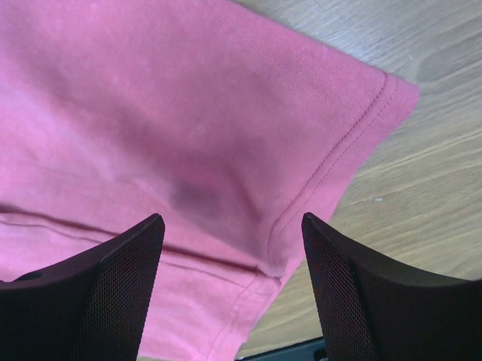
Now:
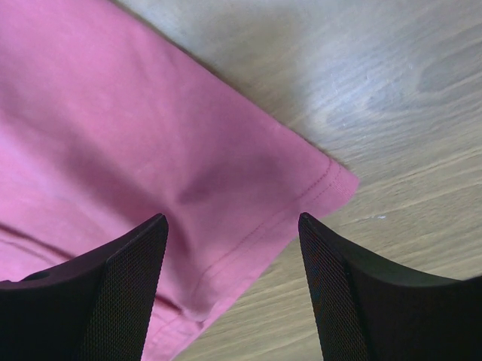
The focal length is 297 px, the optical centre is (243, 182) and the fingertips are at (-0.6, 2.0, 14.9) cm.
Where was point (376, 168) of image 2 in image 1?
[375, 153]
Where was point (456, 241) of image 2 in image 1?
[444, 220]
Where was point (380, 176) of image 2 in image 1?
[379, 161]
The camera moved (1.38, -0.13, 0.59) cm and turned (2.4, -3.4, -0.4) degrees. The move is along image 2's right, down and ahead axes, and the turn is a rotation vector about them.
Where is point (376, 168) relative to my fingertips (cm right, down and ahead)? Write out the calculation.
Same point in image 1: (375, 153)
Lens distortion: small
Corrected for the turn = (375, 153) rotated by (-2.4, 3.4, 0.4) degrees = (396, 166)
Shift in x = 396 - 376 = 20 px
Pixels from centre = 396 - 243 = 153 px
Depth = (focal length × move right - pixels from centre × move ahead) / shift = (297 × 1.38 - 153 × 0.59) / 20 = (409.86 - 90.27) / 20 = 319.59 / 20 = 16.0 cm
Right of the camera = (x - centre x) × depth / focal length = (376 - 243) × 16.0 / 297 = 7.2 cm
Down from the camera = (y - centre y) × depth / focal length = (168 - 182) × 16.0 / 297 = -0.8 cm
From the fingertips = (right, down, depth) - fingertips = (7.2, -0.8, 16.0) - (-0.6, 2.0, 14.9) = (7.8, -2.8, 1.1) cm
Between the fingers? no
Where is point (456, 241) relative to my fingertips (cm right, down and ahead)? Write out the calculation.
Same point in image 1: (444, 220)
Lens distortion: small
Corrected for the turn = (444, 220) rotated by (-2.4, 3.4, 0.4) degrees = (472, 236)
Shift in x = 472 - 456 = 16 px
Pixels from centre = 472 - 243 = 229 px
Depth = (focal length × move right - pixels from centre × move ahead) / shift = (297 × 1.38 - 229 × 0.59) / 16 = (409.86 - 135.11) / 16 = 274.75 / 16 = 17.2 cm
Right of the camera ≈ 12.6 cm
Down from the camera ≈ 3.5 cm
From the fingertips = (right, down, depth) - fingertips = (12.6, 3.5, 17.2) - (-0.6, 2.0, 14.9) = (13.2, 1.5, 2.3) cm
Between the fingers? no
